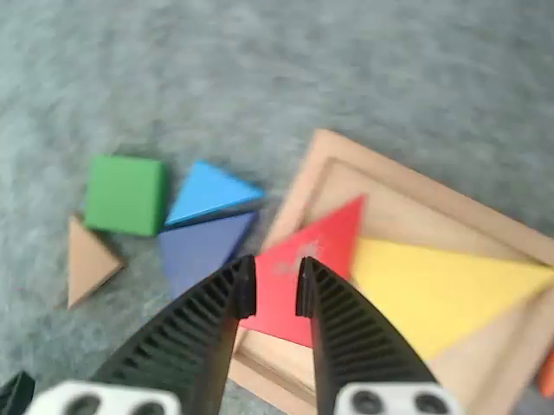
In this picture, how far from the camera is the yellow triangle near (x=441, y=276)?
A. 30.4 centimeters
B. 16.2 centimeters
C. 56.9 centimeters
B. 16.2 centimeters
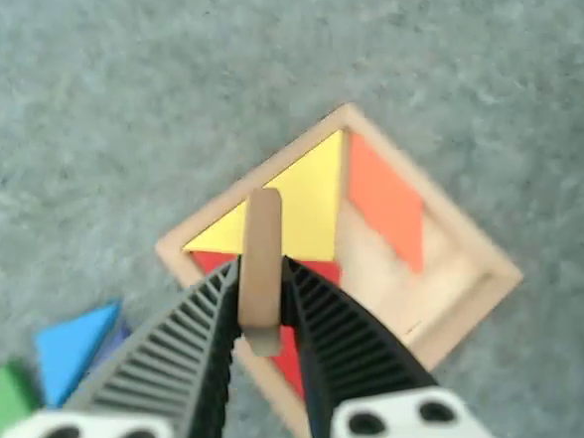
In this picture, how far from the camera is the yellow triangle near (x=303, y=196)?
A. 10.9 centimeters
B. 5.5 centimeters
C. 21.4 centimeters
C. 21.4 centimeters
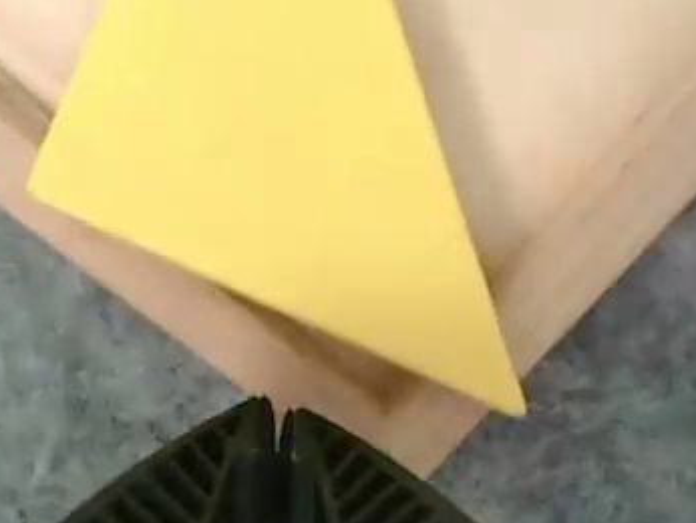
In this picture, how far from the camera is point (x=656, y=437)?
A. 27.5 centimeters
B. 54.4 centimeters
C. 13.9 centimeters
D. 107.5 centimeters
C. 13.9 centimeters
